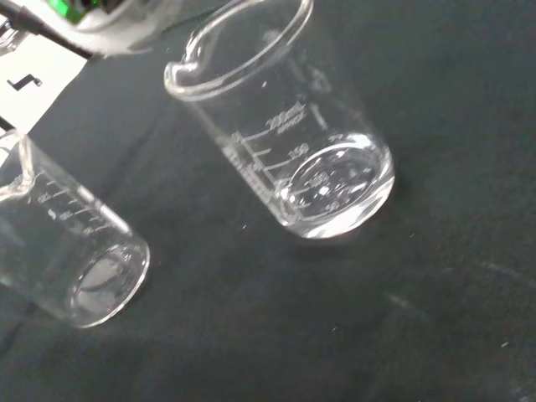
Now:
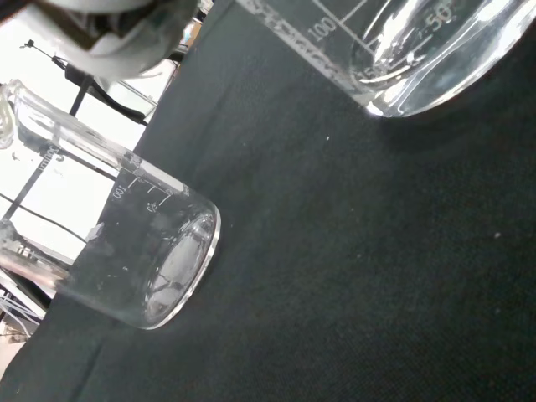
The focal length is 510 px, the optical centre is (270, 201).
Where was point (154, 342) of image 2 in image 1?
[83, 338]
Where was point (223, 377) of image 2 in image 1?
[156, 374]
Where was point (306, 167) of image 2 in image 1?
[226, 242]
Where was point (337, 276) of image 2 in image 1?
[246, 326]
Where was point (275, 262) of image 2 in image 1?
[200, 304]
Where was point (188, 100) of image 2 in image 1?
[97, 114]
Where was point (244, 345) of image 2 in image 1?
[175, 356]
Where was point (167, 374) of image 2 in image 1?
[101, 365]
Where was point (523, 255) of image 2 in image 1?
[345, 340]
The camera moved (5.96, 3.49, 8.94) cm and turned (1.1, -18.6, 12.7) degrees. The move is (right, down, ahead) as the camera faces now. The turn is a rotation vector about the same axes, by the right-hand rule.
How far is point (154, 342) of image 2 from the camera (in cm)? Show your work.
In image 1: (83, 338)
Lens distortion: small
Corrected for the turn = (83, 338) rotated by (-1.1, 18.6, -12.7) degrees = (288, 359)
Shift in x = 288 - 154 = 134 px
Pixels from centre = 288 - 270 = 18 px
Depth = (focal length × move right - pixels from centre × move ahead) / shift = (510 × 5.96 - 18 × 8.94) / 134 = (3039.6 - 160.92) / 134 = 2878.68 / 134 = 21.5 cm
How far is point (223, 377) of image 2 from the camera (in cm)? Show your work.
In image 1: (156, 374)
Lens distortion: small
Corrected for the turn = (156, 374) rotated by (-1.1, 18.6, -12.7) degrees = (364, 386)
Shift in x = 364 - 223 = 141 px
Pixels from centre = 364 - 270 = 94 px
Depth = (focal length × move right - pixels from centre × move ahead) / shift = (510 × 5.96 - 94 × 8.94) / 141 = (3039.6 - 840.36) / 141 = 2199.24 / 141 = 15.6 cm
